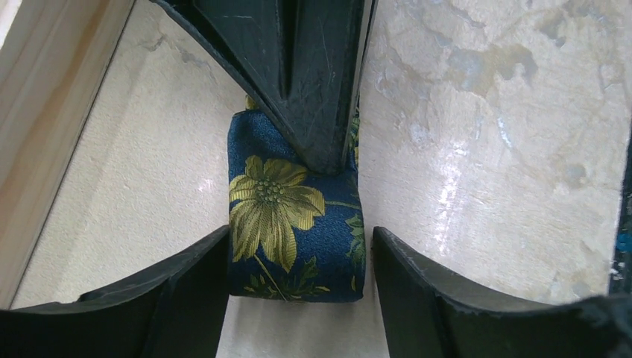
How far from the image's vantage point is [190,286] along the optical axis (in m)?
0.093

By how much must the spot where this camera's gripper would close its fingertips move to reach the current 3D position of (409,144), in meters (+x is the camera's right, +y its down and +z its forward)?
(0.053, -0.043, 0.018)

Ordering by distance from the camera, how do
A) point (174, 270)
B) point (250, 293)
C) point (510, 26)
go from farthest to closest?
1. point (510, 26)
2. point (250, 293)
3. point (174, 270)

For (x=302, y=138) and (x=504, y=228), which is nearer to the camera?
(x=302, y=138)

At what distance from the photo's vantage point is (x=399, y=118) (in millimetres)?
168

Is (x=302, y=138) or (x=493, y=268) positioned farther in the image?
(x=493, y=268)

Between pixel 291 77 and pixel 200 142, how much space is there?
0.277ft

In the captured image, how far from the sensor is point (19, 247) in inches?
6.02

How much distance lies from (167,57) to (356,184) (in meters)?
0.132

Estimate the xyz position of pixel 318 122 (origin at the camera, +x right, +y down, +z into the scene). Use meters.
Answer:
(-0.001, -0.020, 0.112)

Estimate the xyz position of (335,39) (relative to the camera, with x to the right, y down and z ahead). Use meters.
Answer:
(0.005, -0.041, 0.094)

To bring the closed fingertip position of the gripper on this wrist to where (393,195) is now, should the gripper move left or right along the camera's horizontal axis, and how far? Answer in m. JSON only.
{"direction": "right", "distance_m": 0.044}

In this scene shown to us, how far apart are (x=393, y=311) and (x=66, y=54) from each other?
0.182 meters

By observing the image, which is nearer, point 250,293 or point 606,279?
point 250,293

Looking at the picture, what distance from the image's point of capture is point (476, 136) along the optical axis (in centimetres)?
16.6

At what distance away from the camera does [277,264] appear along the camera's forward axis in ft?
0.360

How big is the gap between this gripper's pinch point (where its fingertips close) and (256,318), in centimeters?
4.8

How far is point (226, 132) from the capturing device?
0.169m

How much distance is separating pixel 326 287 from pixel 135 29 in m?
0.177

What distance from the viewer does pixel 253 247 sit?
11.1cm

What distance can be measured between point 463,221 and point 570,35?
0.394 feet

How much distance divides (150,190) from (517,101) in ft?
0.649

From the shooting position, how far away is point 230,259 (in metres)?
0.112

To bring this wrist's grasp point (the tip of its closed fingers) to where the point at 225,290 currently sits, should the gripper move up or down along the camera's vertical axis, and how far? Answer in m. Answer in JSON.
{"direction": "down", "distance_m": 0.019}

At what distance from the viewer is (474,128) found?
0.546ft

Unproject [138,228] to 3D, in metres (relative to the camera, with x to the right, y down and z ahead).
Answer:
(-0.093, 0.025, 0.163)

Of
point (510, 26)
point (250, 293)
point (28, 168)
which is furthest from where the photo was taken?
point (510, 26)
